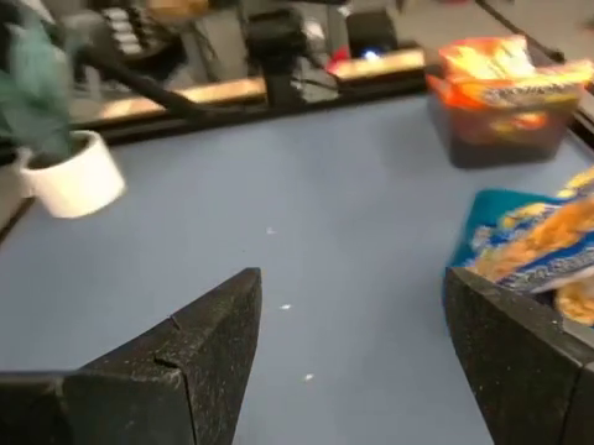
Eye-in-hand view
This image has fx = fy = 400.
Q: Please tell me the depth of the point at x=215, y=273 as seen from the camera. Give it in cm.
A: 40.8
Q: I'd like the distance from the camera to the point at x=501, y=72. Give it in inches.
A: 17.2
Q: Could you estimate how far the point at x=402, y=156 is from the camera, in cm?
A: 49.7
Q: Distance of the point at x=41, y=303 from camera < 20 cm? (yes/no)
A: no
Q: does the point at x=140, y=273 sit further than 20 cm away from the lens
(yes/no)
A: yes
